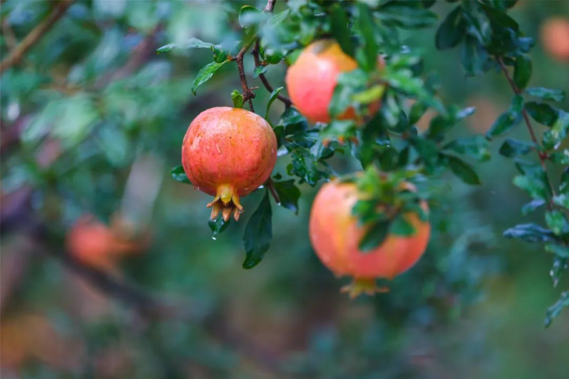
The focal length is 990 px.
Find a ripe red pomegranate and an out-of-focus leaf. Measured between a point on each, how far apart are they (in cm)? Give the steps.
Ripe red pomegranate: pixel (348, 235), depth ≈ 68.2 cm
Out-of-focus leaf: pixel (258, 233), depth ≈ 70.6 cm
Gap across the image ≈ 6.3 cm
Depth gap = 70.6 − 68.2 = 2.4 cm
Distance = √(gap across the image² + depth gap²) = √(6.3² + 2.4²) = 6.7 cm
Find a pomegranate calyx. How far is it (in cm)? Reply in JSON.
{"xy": [363, 287], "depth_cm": 73.4}
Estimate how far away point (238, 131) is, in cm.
63.4
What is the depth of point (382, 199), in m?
0.606
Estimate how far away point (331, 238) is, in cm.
69.2
